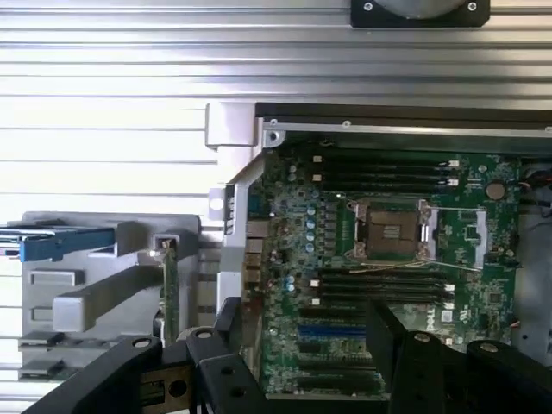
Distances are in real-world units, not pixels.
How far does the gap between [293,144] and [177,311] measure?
220 mm

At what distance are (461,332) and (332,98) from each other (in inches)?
12.17

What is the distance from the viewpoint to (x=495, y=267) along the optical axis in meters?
0.38

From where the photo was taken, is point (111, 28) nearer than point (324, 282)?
No

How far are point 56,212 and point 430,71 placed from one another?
48.5cm

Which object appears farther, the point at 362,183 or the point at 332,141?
the point at 362,183

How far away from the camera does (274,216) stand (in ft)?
1.26

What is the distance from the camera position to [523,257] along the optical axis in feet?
1.26

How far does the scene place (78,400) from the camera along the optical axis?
69mm

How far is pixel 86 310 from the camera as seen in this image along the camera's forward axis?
0.899 ft

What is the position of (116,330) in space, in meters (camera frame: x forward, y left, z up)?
(0.412, 0.195, -0.146)

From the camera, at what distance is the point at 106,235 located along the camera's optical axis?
361 millimetres

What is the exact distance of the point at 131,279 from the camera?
1.232ft

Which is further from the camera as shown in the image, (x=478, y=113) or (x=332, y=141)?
(x=332, y=141)

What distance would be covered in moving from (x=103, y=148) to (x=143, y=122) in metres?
0.06

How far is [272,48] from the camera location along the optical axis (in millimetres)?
403

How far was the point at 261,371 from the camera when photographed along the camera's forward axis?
15.53 inches

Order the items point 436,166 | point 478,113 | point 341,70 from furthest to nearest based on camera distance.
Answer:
1. point 341,70
2. point 436,166
3. point 478,113

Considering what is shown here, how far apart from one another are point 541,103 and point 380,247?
0.26 m

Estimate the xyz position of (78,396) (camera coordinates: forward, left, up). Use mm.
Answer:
(70, 41, -39)

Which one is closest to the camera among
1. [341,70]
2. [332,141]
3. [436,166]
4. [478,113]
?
[478,113]

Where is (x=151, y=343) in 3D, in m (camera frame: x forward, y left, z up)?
(0.093, 0.034, -0.037)

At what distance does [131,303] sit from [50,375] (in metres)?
0.12
